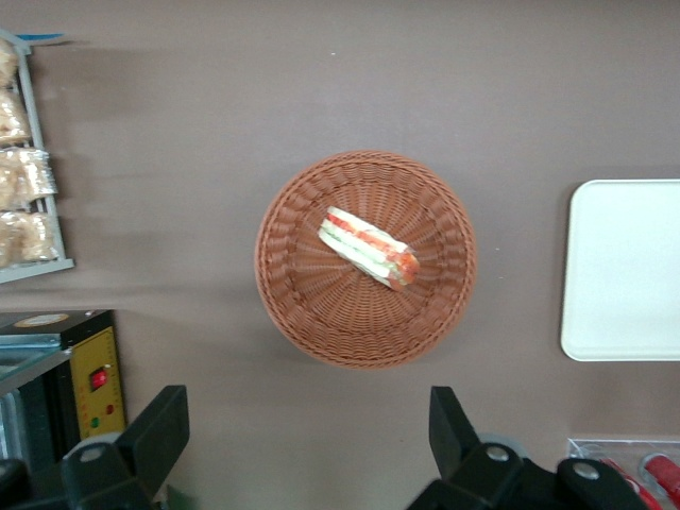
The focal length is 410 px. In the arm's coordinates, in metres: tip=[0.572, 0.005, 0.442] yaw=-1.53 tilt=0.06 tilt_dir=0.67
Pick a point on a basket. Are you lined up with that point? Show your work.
Basket: at (299, 312)
Where the gripper would land: (344, 262)
Gap right in the image ≈ -0.065 m
Gap up in the image ≈ -0.069 m
Image right, in the arm's axes = (cos(yaw), sin(yaw)) = (cos(-1.53), sin(-1.53)) = (0.041, -0.999)
Image up, in the arm's axes = (-sin(yaw), cos(yaw)) = (0.999, 0.041)
Move = gap right * image right + gap up * image up = -0.065 * (0.041, -0.999) + (-0.069) * (0.999, 0.041) = (-0.072, 0.062) m
Target = tip + move = (0.572, 0.005) + (-0.072, 0.062) = (0.500, 0.067) m
Length of the move = sqrt((-0.072)^2 + 0.062^2) = 0.095 m
Lined up (within 0.02 m)? 0.095 >= 0.02, so no
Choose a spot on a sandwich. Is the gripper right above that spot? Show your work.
Sandwich: at (369, 248)
Where the gripper would land: (344, 262)
Gap right in the image ≈ 0.033 m
Gap up in the image ≈ 0.029 m
Image right, in the arm's axes = (cos(yaw), sin(yaw)) = (cos(-1.53), sin(-1.53)) = (0.041, -0.999)
Image up, in the arm's axes = (-sin(yaw), cos(yaw)) = (0.999, 0.041)
Move = gap right * image right + gap up * image up = 0.033 * (0.041, -0.999) + 0.029 * (0.999, 0.041) = (0.030, -0.032) m
Target = tip + move = (0.572, 0.005) + (0.030, -0.032) = (0.602, -0.027) m
Length of the move = sqrt(0.030^2 + (-0.032)^2) = 0.044 m
Lined up (within 0.02 m)? 0.044 >= 0.02, so no
